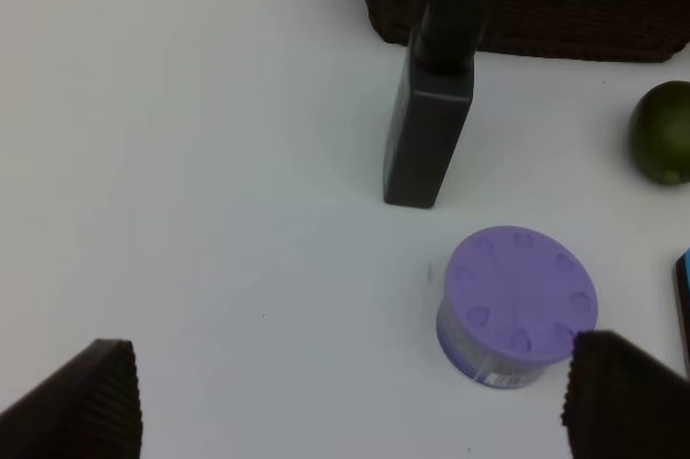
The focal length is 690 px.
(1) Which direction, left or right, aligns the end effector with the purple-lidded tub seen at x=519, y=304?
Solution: Right, that's it.
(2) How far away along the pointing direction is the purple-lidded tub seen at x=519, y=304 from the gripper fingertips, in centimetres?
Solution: 19.3 centimetres more.
